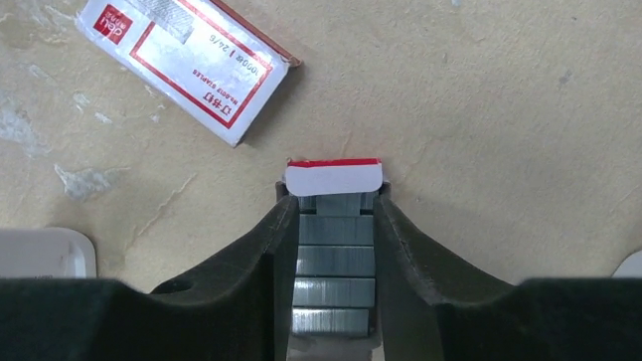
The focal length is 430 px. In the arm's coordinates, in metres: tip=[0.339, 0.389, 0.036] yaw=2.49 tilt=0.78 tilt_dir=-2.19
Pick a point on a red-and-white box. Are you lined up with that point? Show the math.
Red-and-white box: at (151, 18)
Going straight down, the gripper lands at: (336, 196)
Offset right in the image ≈ -0.062 m
Offset up in the image ≈ 0.063 m
Image right, in the arm's axes = (cos(yaw), sin(yaw)) = (cos(2.49), sin(2.49)) = (-0.795, 0.606)
Image up, in the arm's axes = (-sin(yaw), cos(yaw)) = (-0.606, -0.795)
Move = offset right × image right + offset up × image up = -0.062 × (-0.795, 0.606) + 0.063 × (-0.606, -0.795) = (0.011, -0.088) m
New position = tip + move = (0.339, 0.389) + (0.011, -0.088) = (0.350, 0.301) m
Length of the move = √(0.011² + (-0.088)²) = 0.089 m
Lined up (within 0.02 m)? 0.089 ≥ 0.02, so no
